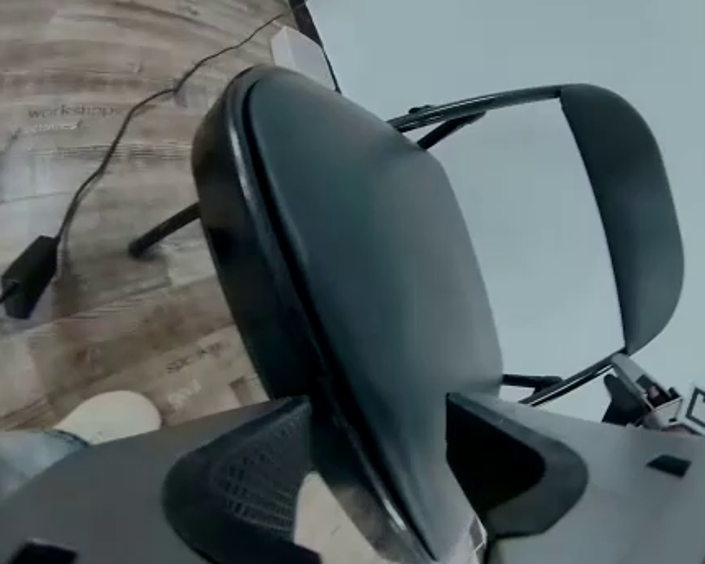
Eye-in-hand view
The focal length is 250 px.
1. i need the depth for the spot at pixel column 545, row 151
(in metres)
0.507
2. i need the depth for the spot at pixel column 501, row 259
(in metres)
0.679
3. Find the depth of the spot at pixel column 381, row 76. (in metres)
0.710
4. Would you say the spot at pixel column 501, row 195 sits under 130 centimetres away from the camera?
yes
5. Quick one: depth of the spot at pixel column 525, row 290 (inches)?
25.9
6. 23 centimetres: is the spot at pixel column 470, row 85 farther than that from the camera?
yes
